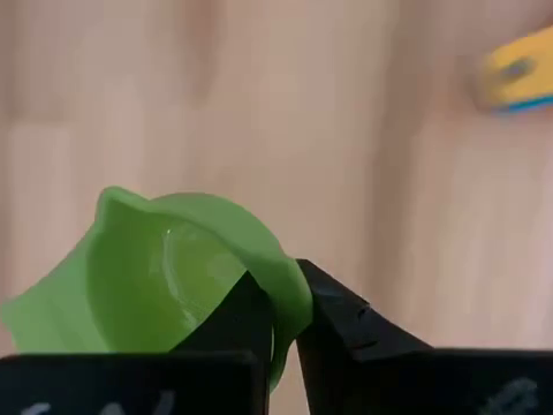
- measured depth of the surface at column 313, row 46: 242 millimeters
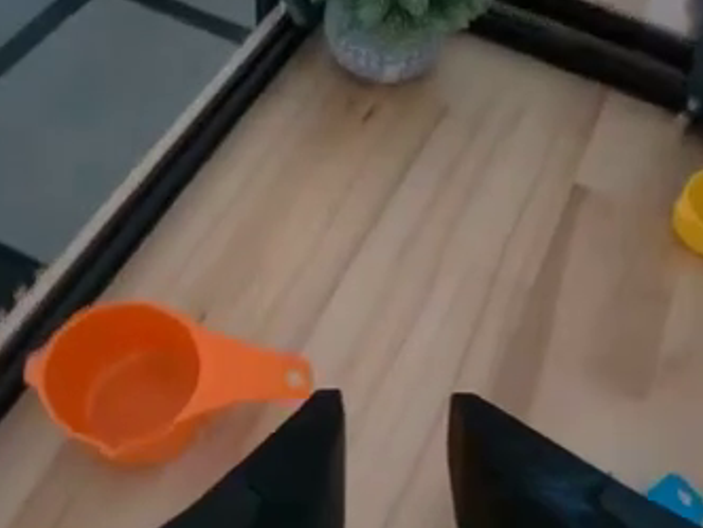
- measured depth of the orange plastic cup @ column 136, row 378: 403 millimeters
